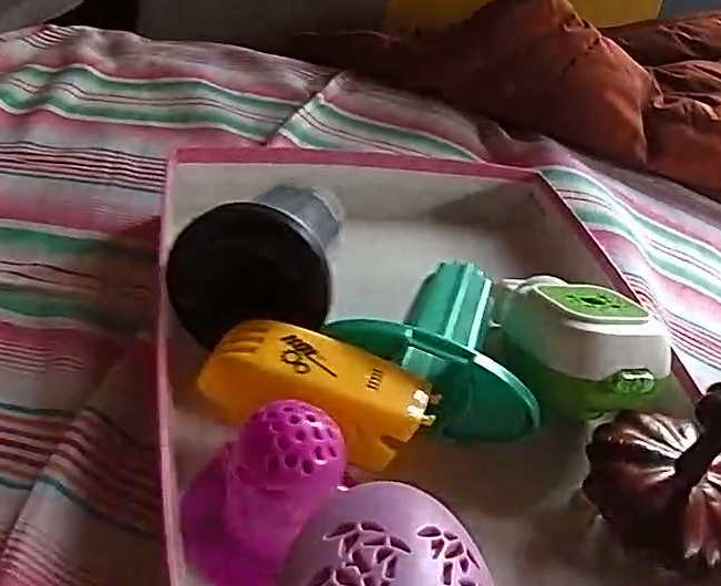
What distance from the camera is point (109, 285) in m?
0.261

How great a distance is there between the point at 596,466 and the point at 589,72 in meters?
0.323

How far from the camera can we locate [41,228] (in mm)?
286

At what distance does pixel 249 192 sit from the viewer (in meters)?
0.305

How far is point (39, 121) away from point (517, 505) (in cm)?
33.4

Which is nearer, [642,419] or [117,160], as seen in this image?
[642,419]

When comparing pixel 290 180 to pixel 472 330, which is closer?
pixel 472 330

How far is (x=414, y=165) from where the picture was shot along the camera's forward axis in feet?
1.057

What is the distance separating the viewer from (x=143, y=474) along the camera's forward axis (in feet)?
0.624

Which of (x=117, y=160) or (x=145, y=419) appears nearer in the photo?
(x=145, y=419)

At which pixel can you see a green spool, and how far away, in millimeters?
[445,359], 201 millimeters

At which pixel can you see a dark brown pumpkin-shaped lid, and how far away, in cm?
(667, 484), 17.7 cm

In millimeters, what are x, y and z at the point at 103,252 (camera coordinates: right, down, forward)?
(-109, -21, 277)

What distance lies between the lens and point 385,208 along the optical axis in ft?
1.066

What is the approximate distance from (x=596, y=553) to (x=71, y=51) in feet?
1.508

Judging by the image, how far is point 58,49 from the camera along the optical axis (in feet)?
1.477

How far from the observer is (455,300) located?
0.743ft

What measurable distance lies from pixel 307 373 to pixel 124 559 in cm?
7.3

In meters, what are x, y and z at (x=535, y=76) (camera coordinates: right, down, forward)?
(0.113, -0.149, 0.430)

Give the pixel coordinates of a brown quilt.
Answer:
(713, 110)
